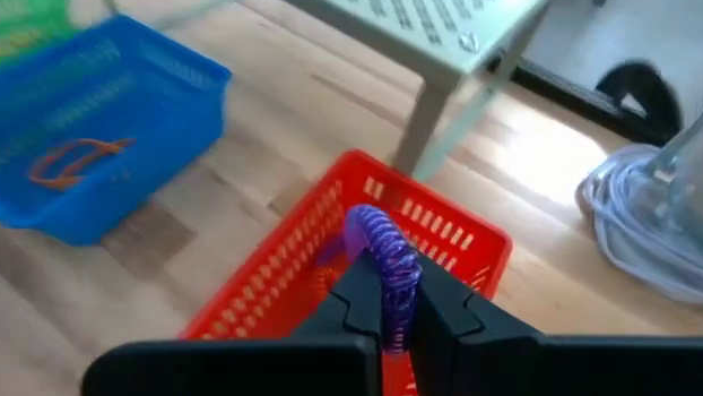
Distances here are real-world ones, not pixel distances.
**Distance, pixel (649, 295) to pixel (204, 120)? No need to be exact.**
It's about 35 cm.

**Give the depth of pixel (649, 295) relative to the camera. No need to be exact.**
26 cm or so.

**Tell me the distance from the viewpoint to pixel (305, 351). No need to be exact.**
The depth is 3 cm.

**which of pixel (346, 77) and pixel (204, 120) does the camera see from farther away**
Pixel (346, 77), I'd say.

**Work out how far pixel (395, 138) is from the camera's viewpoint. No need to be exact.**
Approximately 32 cm.

